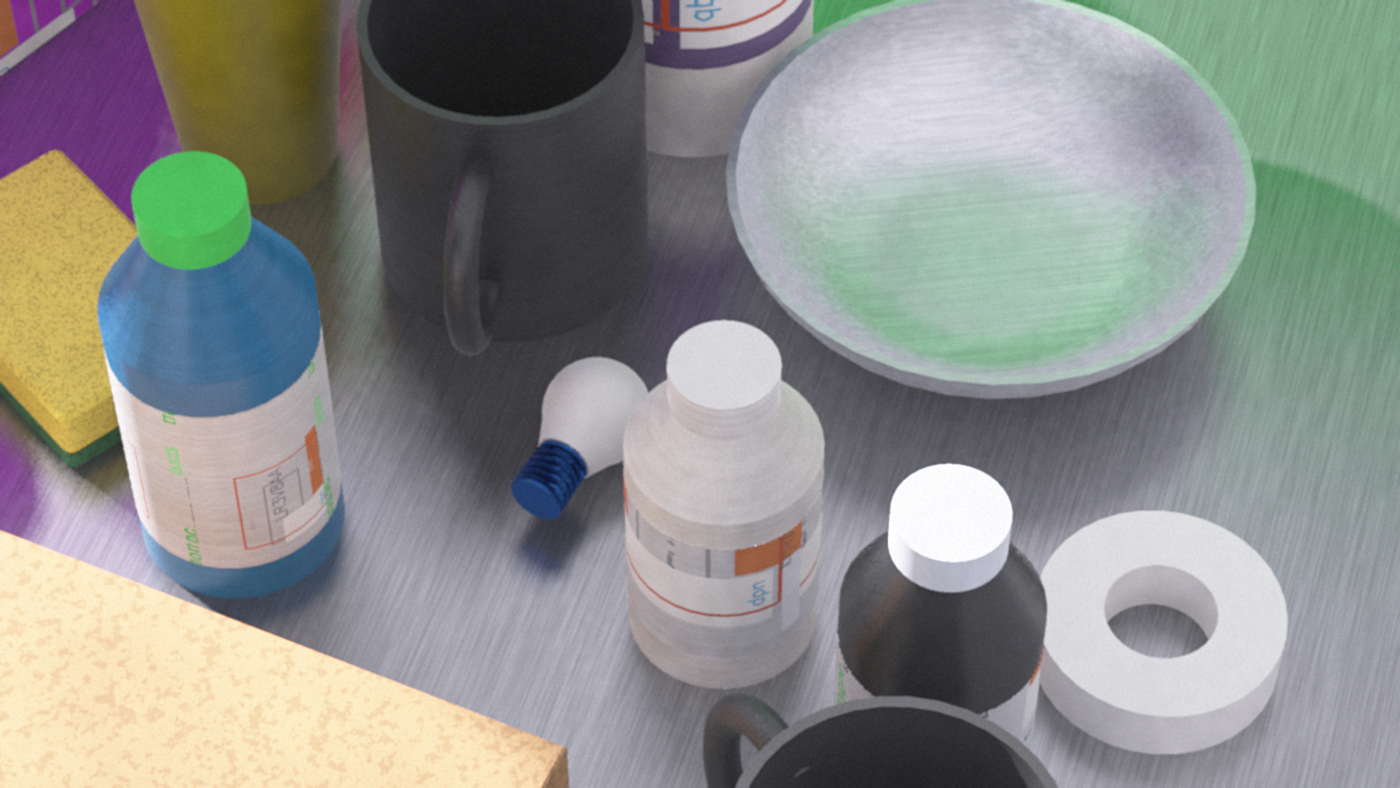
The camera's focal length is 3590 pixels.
Looking through the camera, the bottle at pixel (221, 386) is about 0.959 m away.
Looking through the camera, the bulb at pixel (578, 432) is about 1.039 m away.
Looking through the camera, the spot at pixel (152, 675) is about 0.959 m away.
Looking through the camera, the bowl at pixel (990, 193) is about 1.125 m away.
